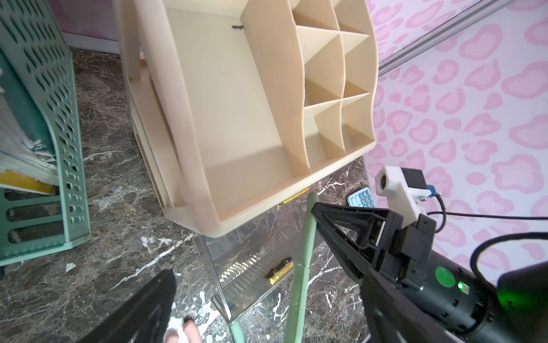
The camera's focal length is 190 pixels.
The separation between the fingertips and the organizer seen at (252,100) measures 12.5 cm.
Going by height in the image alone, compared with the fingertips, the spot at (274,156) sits higher.
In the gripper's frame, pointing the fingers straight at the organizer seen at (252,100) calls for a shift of 1.3 cm left and 6.5 cm up.
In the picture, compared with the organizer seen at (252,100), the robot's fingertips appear lower.
